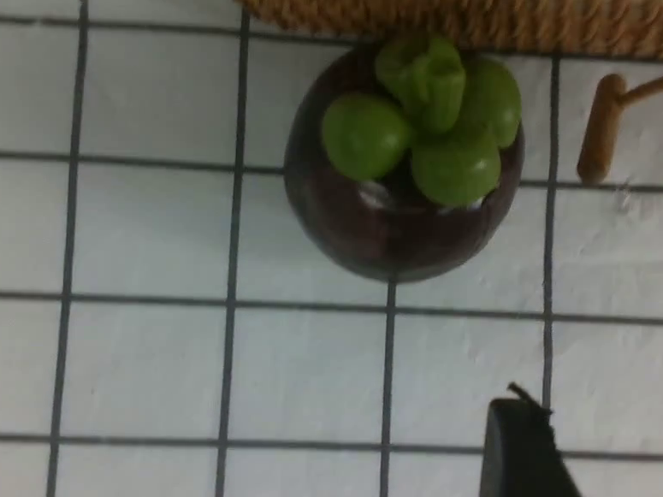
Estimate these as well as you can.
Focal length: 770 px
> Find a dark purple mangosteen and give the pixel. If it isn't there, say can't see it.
x=403, y=166
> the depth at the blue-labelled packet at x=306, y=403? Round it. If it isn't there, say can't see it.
can't see it
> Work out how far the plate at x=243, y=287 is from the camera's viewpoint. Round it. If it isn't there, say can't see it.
can't see it
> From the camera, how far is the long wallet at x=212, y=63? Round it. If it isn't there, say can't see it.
can't see it
